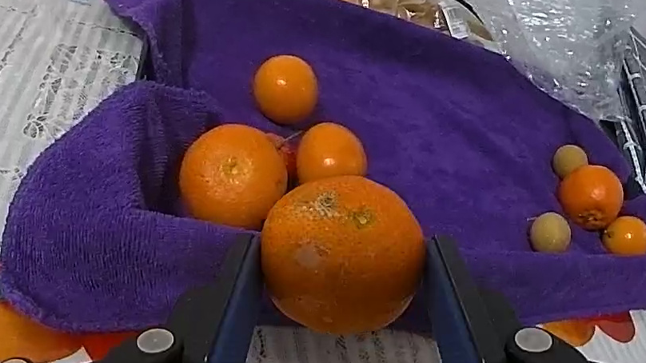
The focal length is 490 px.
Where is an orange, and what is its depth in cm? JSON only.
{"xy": [343, 250], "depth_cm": 10.7}
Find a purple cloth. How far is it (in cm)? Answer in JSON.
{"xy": [454, 131], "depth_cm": 31.9}
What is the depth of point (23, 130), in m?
0.178
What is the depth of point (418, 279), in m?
0.115
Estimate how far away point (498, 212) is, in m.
0.269
